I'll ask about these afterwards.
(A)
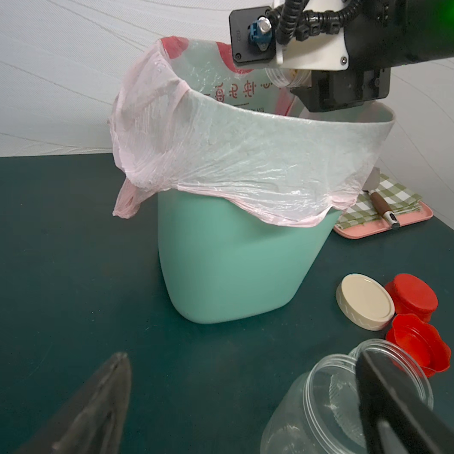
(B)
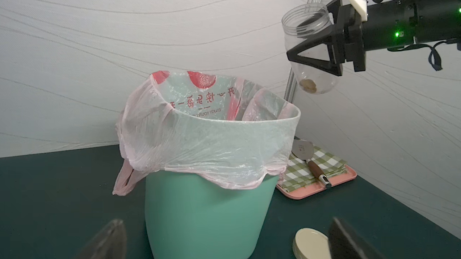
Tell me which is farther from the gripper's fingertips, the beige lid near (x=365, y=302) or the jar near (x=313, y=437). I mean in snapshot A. the beige lid
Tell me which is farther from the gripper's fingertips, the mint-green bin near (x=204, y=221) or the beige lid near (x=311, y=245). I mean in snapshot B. the beige lid
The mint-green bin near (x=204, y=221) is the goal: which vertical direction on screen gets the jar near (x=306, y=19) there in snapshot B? down
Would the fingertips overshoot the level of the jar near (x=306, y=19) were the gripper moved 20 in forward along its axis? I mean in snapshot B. yes
